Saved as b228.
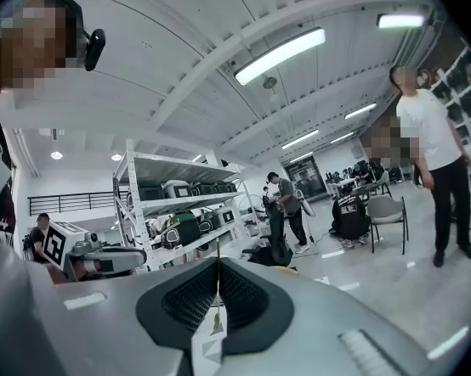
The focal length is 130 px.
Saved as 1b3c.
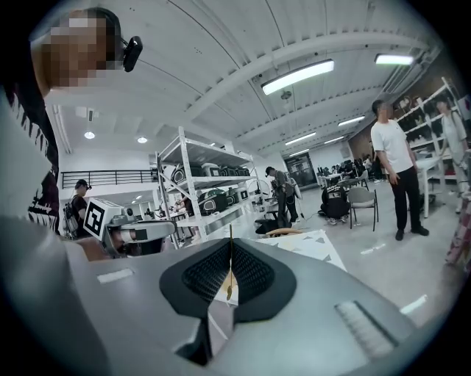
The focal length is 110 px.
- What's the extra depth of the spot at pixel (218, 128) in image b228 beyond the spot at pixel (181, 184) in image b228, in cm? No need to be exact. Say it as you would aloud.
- One hundred thirty-three centimetres.
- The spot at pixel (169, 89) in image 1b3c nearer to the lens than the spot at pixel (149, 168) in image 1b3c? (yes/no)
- Yes.
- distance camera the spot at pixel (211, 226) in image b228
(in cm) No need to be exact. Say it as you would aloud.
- One hundred forty-three centimetres.
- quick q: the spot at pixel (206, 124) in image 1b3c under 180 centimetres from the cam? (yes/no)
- No.
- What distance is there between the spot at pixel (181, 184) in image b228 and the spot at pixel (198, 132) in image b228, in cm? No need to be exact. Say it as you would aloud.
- One hundred sixty-six centimetres.
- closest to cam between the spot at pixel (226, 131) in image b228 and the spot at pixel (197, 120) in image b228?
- The spot at pixel (197, 120) in image b228.
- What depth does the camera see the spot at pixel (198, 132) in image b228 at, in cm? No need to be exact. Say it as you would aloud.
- Two hundred forty-nine centimetres.
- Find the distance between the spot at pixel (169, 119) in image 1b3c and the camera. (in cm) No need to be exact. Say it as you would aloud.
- One hundred fifty-seven centimetres.
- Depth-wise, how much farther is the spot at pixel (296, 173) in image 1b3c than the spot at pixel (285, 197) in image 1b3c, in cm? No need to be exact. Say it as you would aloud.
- Three hundred fifty-seven centimetres.
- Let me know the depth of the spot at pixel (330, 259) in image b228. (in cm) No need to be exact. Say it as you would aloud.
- One hundred fifty-four centimetres.
